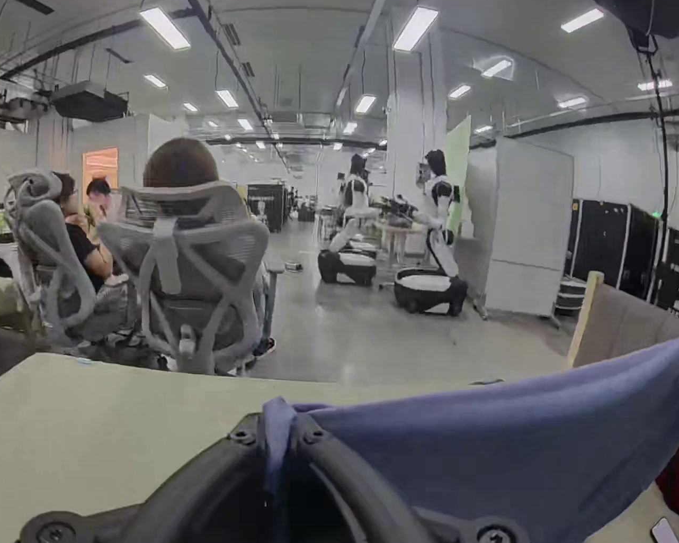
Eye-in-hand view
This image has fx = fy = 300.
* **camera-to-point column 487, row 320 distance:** 9.2 feet
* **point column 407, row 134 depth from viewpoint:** 17.5 feet
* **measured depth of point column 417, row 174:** 17.7 feet
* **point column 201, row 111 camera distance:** 21.2 feet
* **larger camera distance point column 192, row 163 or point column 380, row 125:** point column 380, row 125
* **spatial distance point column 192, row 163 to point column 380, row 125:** 23.7 feet
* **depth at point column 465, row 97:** 18.7 feet
